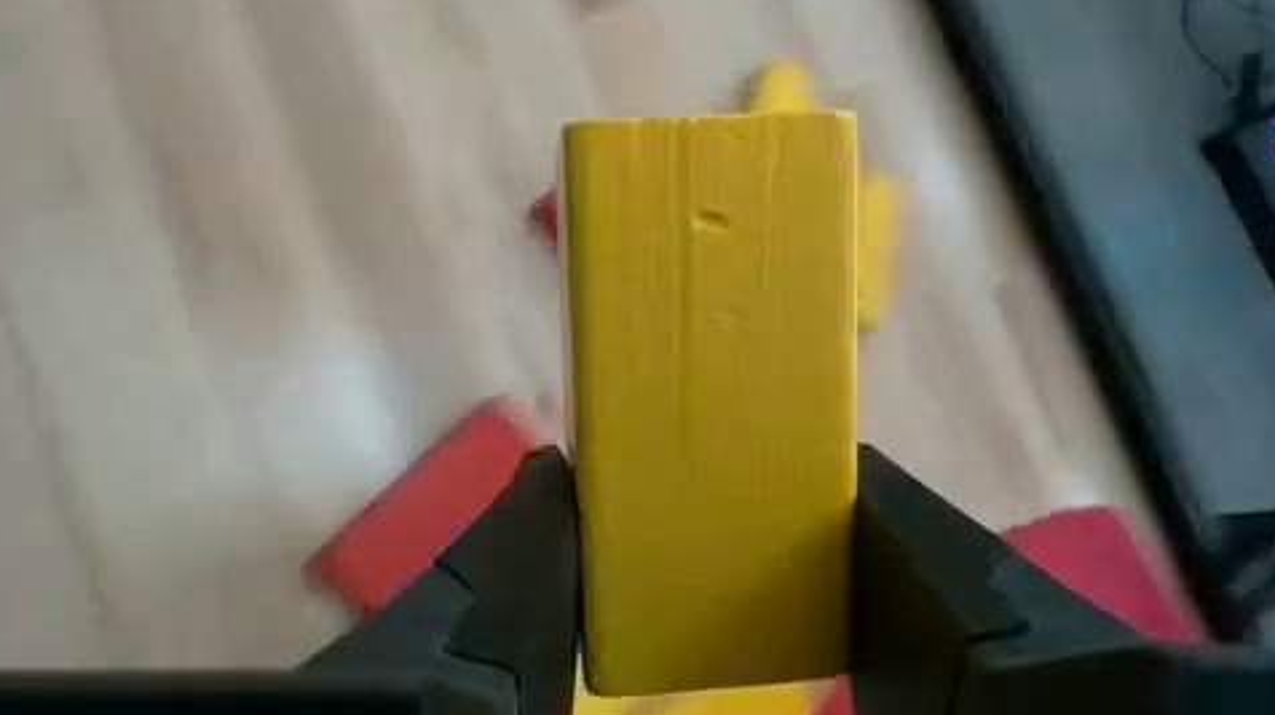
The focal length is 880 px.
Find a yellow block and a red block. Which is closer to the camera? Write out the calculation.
Yellow block: pixel (713, 199), depth ≈ 8.6 cm
Red block: pixel (432, 502), depth ≈ 27.1 cm
Comparison: 8.6 < 27.1
Answer: yellow block
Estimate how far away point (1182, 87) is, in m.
2.358
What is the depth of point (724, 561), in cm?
8.9
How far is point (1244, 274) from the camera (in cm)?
224.2
